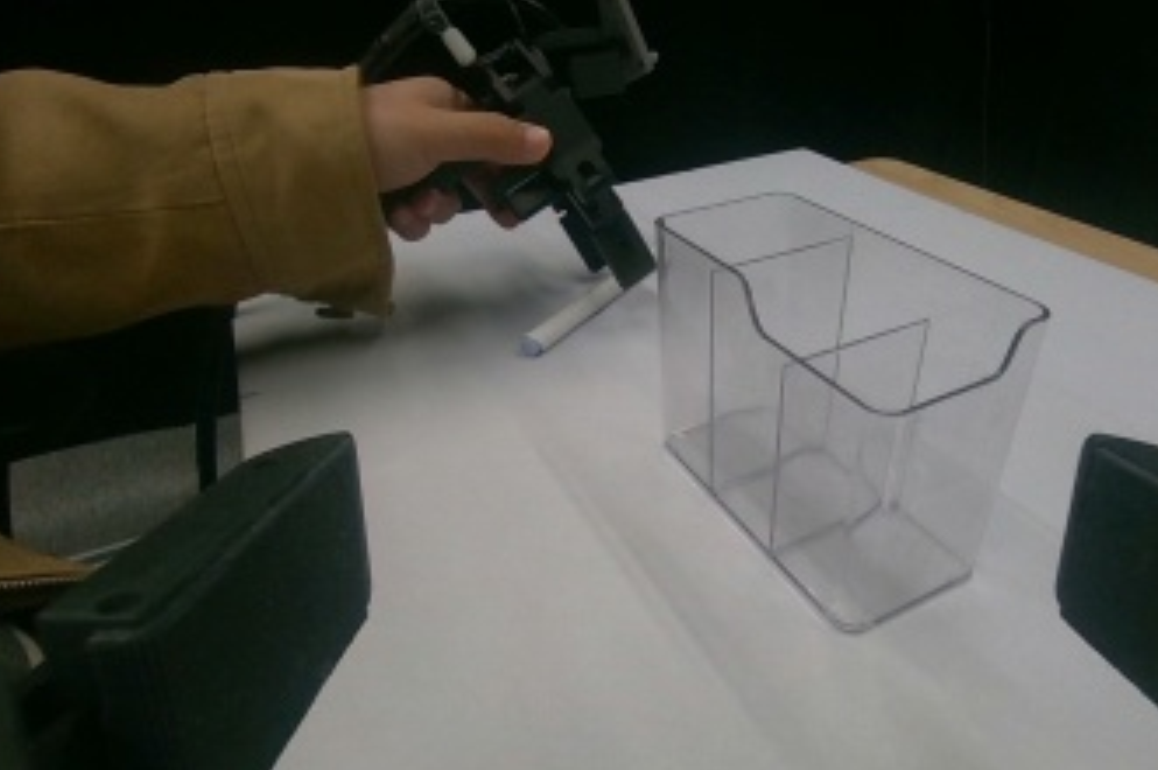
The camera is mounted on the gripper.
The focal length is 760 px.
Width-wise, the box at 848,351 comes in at 13 centimetres.
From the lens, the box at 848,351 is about 25 centimetres away.
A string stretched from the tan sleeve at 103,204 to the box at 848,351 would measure 31 centimetres.
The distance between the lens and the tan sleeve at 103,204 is 32 centimetres.
